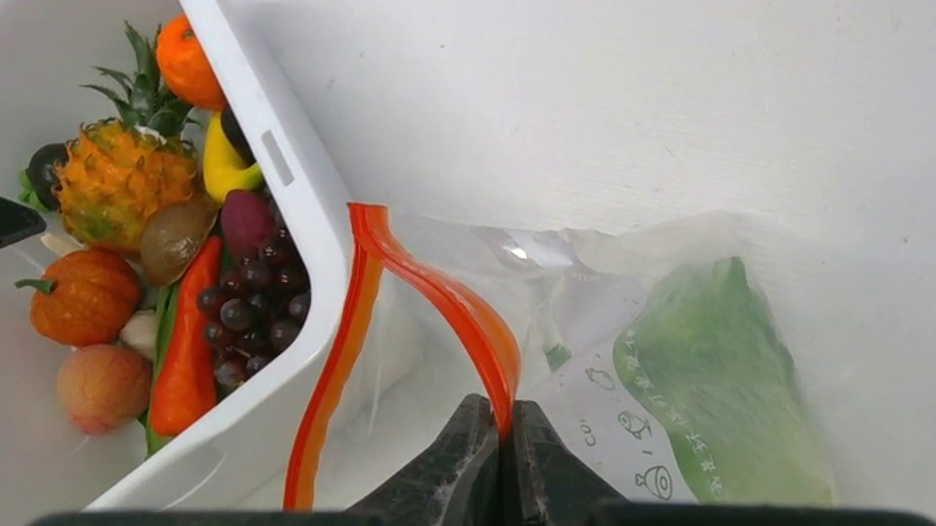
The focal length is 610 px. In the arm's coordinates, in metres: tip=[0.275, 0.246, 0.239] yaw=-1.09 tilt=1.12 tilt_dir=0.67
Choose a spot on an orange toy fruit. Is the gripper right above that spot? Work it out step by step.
Orange toy fruit: pixel (187, 73)
Spot straight below the gripper: (644, 442)
Error right in the image ≈ -0.312 m
Error up in the image ≈ 0.270 m
Image right, in the arm's axes = (cos(yaw), sin(yaw)) = (cos(-1.09), sin(-1.09)) = (0.462, -0.887)
Image up, in the arm's axes = (-sin(yaw), cos(yaw)) = (0.887, 0.462)
Move = error right · image right + error up · image up = -0.312 · (0.462, -0.887) + 0.270 · (0.887, 0.462) = (0.095, 0.401) m
New position = tip + move = (0.275, 0.246) + (0.095, 0.401) = (0.370, 0.647) m
Length of the move = √(0.095² + 0.401²) = 0.412 m
Lined up (within 0.02 m)? 0.412 ≥ 0.02, so no
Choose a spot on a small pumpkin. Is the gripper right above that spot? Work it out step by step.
Small pumpkin: pixel (88, 286)
Spot straight below the gripper: (644, 442)
Error right in the image ≈ -0.395 m
Error up in the image ≈ 0.115 m
Image right, in the arm's axes = (cos(yaw), sin(yaw)) = (cos(-1.09), sin(-1.09)) = (0.462, -0.887)
Image up, in the arm's axes = (-sin(yaw), cos(yaw)) = (0.887, 0.462)
Move = error right · image right + error up · image up = -0.395 · (0.462, -0.887) + 0.115 · (0.887, 0.462) = (-0.080, 0.403) m
New position = tip + move = (0.275, 0.246) + (-0.080, 0.403) = (0.195, 0.649) m
Length of the move = √((-0.080)² + 0.403²) = 0.411 m
Lined up (within 0.02 m)? 0.411 ≥ 0.02, so no
